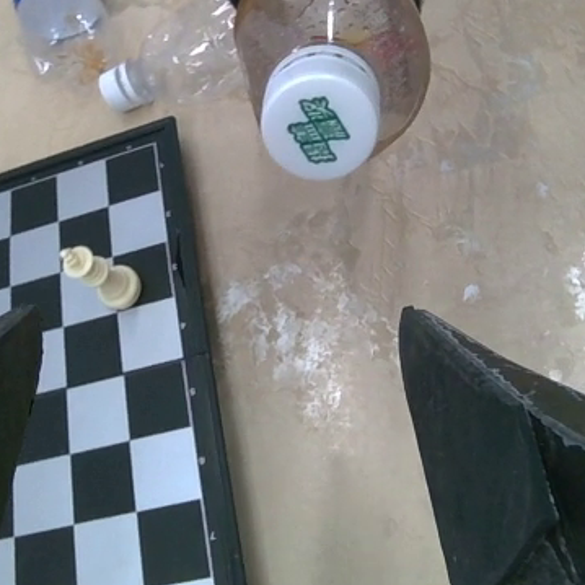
To be horizontally centred in the photo, the blue-labelled bottle would need to move right.
Sliding the blue-labelled bottle over to the small white cap at (121, 95) would move it in the image in this vertical direction: down.
Vertical direction of the small white cap at (121, 95) from the chessboard at (121, 515) in the frame: up
In image coordinates, the chessboard at (121, 515) lies on the following side of the gripper: left.
In image coordinates, the gripper lies on the following side of the small white cap at (121, 95): right.
